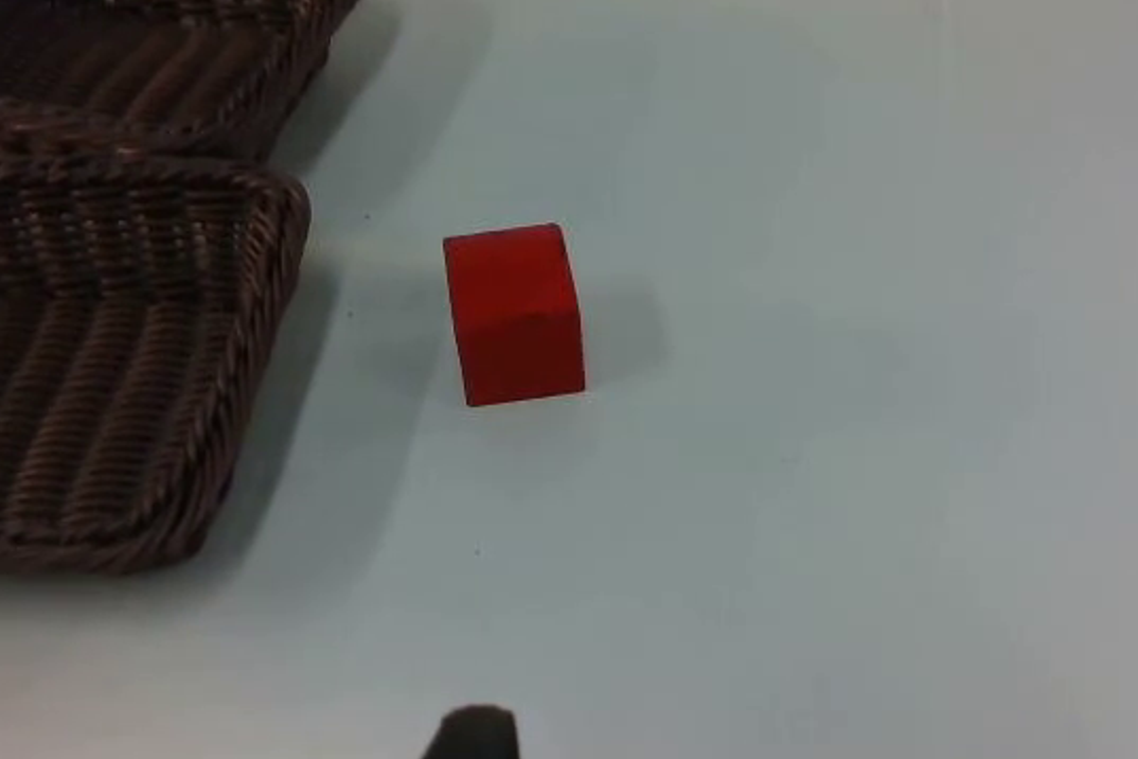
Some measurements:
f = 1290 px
1. Width of the red cube at column 516, row 312 please. Report lengths in mm. Tell me briefly.
Just about 46 mm.
2. What size is the red cube at column 516, row 312 along its longest edge, in mm? Answer in a sentence.
That's around 67 mm.
3. Along the viewing direction, how far away is the red cube at column 516, row 312, in mm? Answer in a sentence.
I'd estimate 478 mm.
